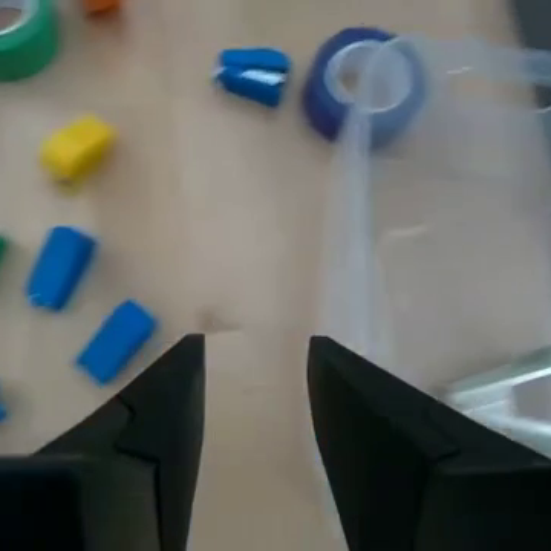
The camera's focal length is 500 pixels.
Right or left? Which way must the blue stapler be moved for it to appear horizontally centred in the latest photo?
right

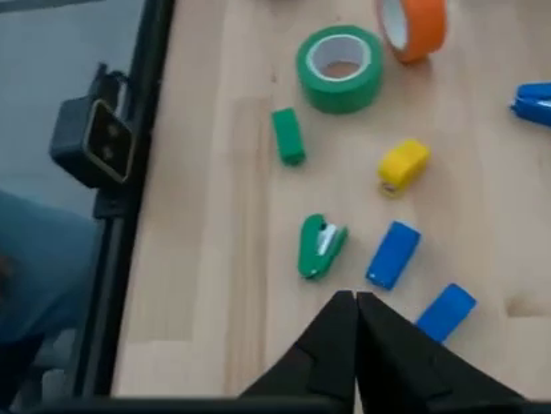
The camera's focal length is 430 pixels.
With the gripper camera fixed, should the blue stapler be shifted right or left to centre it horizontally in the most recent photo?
left

